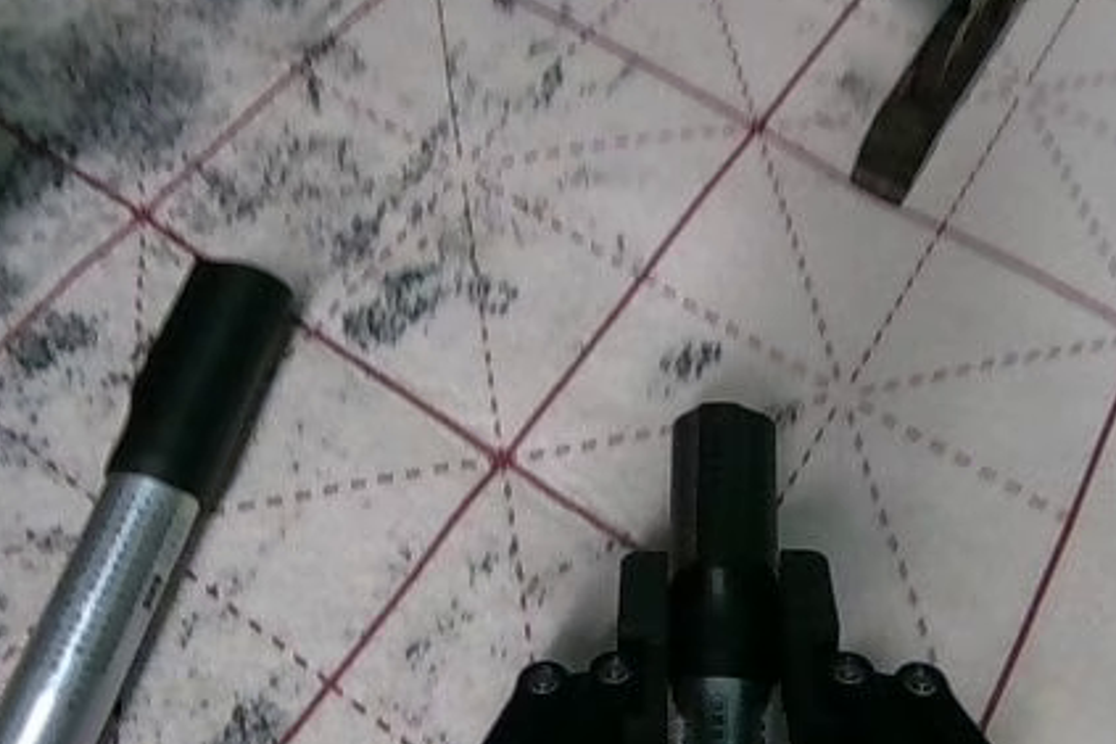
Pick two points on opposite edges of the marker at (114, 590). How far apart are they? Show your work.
Actual span ~ 1.7 cm
Edge pixels: (63, 568), (157, 610)
Span in the image = sqrt((157 - 63)**2 + (610 - 568)**2) = 103 px
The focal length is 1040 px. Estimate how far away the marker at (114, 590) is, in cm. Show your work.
Distance = focal length * actual span / span in the image = 1040 * 1.7 / 103 = 17.2 cm
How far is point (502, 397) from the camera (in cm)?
21.0
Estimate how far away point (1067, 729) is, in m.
0.182
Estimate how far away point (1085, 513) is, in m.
0.203
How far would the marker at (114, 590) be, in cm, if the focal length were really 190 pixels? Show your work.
Distance = focal length * actual span / span in the image = 190 * 1.7 / 103 = 3.1 cm
